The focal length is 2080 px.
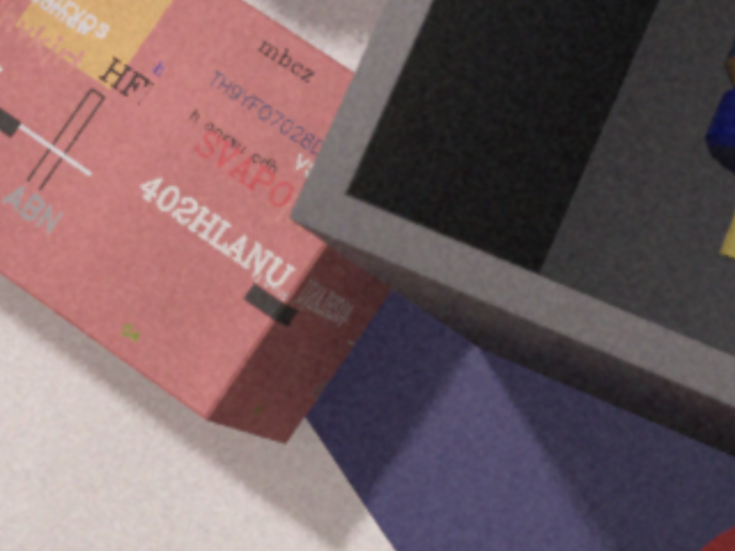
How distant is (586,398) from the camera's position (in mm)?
507

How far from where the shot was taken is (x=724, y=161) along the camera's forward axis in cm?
47.9

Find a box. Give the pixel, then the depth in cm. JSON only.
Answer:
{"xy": [109, 143], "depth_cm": 47.8}

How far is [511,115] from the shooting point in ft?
1.41

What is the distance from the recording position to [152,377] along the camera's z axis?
466 mm

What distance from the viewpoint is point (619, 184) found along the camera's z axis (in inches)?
20.12

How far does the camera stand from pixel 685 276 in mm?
503

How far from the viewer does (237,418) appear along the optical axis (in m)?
0.48

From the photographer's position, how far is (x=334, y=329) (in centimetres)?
50.2
